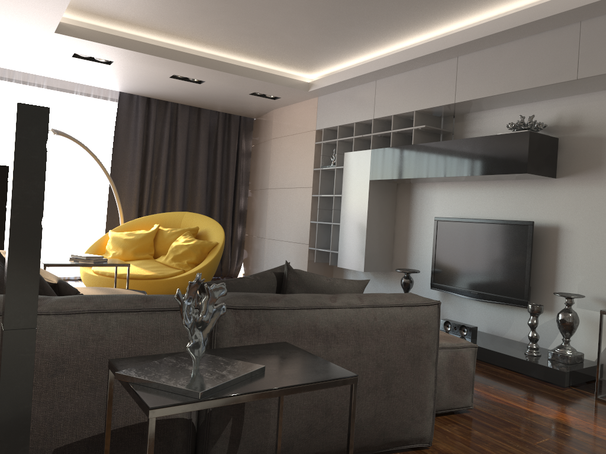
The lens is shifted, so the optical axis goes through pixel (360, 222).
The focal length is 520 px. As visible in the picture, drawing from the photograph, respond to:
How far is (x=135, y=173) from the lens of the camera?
6985mm

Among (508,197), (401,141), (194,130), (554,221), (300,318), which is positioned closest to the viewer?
(300,318)

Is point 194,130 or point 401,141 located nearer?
point 401,141

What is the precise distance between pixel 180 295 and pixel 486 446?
175 cm

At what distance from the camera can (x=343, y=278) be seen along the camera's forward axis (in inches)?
251

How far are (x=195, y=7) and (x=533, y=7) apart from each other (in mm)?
2649

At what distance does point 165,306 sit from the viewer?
1872 millimetres

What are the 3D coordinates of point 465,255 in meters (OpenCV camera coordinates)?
(0.94, 0.30, 4.65)

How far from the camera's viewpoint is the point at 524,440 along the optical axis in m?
2.56

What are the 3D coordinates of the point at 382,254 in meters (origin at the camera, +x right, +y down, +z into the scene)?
(0.24, 0.35, 5.57)

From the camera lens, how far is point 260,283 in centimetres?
235

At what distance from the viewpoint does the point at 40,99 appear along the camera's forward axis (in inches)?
257

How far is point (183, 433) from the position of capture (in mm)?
1883

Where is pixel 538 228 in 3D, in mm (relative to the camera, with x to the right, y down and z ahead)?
(1447, 54, 4219)

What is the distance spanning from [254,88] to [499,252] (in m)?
3.50

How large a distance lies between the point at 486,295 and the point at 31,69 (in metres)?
5.52

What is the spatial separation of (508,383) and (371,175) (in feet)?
8.60

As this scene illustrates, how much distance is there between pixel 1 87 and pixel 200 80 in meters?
2.50

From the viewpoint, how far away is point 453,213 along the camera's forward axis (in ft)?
16.3

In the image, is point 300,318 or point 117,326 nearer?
point 117,326

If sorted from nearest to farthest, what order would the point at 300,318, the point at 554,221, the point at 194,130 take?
1. the point at 300,318
2. the point at 554,221
3. the point at 194,130

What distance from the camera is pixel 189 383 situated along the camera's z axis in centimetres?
133

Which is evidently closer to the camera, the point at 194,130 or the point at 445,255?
the point at 445,255
